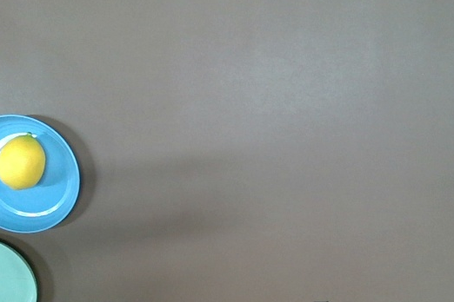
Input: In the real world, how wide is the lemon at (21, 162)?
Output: 3.0 inches, roughly.
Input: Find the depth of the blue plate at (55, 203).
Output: I'd estimate 22.6 inches.
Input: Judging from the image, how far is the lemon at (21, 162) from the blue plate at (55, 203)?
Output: Approximately 3.7 inches.
